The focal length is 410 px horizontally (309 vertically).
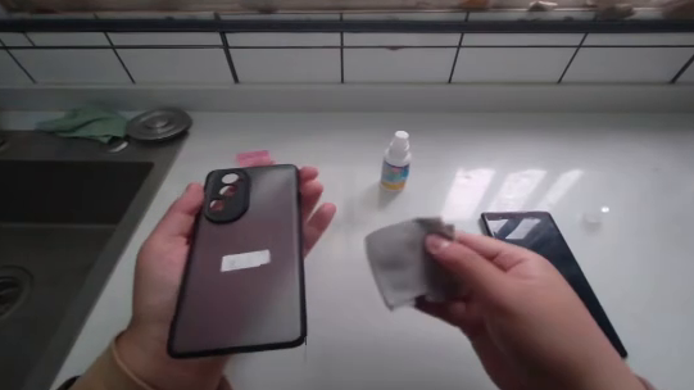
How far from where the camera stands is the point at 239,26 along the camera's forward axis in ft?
1.46

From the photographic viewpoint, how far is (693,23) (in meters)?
0.44

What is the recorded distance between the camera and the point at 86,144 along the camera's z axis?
1.795 feet

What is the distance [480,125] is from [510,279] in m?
0.34

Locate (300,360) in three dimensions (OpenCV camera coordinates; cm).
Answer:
(-3.9, 16.8, 39.6)

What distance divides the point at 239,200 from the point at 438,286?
0.519ft

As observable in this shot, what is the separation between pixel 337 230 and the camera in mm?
489

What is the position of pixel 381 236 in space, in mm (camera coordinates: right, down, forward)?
(24, 36, 318)

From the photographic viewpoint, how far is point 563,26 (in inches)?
17.79

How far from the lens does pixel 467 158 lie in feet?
1.73

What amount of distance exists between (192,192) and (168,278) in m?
0.08

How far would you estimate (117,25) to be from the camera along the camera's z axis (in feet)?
1.49

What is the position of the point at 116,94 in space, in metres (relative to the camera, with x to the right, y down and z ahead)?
(-0.339, -0.190, 0.566)

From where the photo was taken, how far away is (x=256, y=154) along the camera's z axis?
20.62 inches

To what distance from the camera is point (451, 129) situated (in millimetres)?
552
